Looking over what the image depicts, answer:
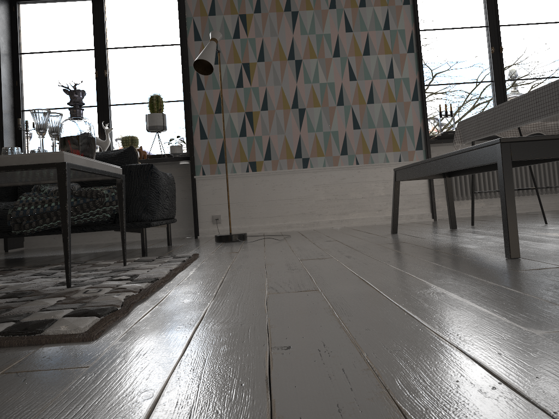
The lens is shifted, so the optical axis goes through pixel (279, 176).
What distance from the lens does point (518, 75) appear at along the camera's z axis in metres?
36.8

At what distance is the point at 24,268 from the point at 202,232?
6.91ft

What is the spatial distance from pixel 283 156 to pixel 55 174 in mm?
2858

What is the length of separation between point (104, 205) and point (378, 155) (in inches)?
109

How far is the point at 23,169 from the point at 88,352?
101 cm

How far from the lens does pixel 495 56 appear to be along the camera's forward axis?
5.06 meters

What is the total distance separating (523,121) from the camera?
108 inches

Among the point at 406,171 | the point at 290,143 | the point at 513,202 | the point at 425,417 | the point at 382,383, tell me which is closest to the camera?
the point at 425,417

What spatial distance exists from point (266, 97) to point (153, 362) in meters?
4.07

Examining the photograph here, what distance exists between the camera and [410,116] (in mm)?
4788

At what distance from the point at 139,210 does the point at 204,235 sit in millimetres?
1659

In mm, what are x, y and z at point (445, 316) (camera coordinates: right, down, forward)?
(349, 296, 1018)

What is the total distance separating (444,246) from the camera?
234 cm

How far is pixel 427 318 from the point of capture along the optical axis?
102cm

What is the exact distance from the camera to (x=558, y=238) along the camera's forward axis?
2.35 meters

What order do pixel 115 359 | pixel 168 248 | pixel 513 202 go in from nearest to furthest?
1. pixel 115 359
2. pixel 513 202
3. pixel 168 248

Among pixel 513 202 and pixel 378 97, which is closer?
pixel 513 202

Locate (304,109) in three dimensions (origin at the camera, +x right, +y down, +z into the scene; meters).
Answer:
(0.25, -0.66, 4.76)

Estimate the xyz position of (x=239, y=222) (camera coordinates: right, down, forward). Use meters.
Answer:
(-0.38, 0.45, 4.66)

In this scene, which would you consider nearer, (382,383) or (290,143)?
(382,383)

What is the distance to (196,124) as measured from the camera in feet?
15.5

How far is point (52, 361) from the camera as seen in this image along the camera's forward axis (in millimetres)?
899

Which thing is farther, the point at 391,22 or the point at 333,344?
the point at 391,22
